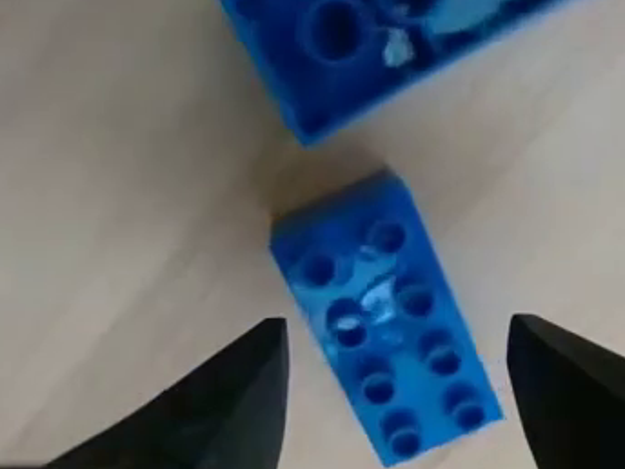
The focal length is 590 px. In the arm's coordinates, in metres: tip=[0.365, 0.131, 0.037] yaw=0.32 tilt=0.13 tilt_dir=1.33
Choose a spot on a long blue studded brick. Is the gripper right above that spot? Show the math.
Long blue studded brick: pixel (351, 249)
Spot straight below the gripper: (377, 316)
Offset right in the picture ≈ -0.005 m
Offset up in the picture ≈ 0.015 m
Picture right, in the arm's axes = (cos(yaw), sin(yaw)) = (cos(0.32), sin(0.32)) = (0.949, 0.315)
Picture up, in the arm's axes = (-sin(yaw), cos(yaw)) = (-0.315, 0.949)
Move = offset right × picture right + offset up × picture up = -0.005 × (0.949, 0.315) + 0.015 × (-0.315, 0.949) = (-0.009, 0.013) m
Target = tip + move = (0.365, 0.131) + (-0.009, 0.013) = (0.356, 0.144) m
Length of the move = √((-0.009)² + 0.013²) = 0.016 m
Lined up (within 0.02 m)? 0.016 < 0.02, so yes
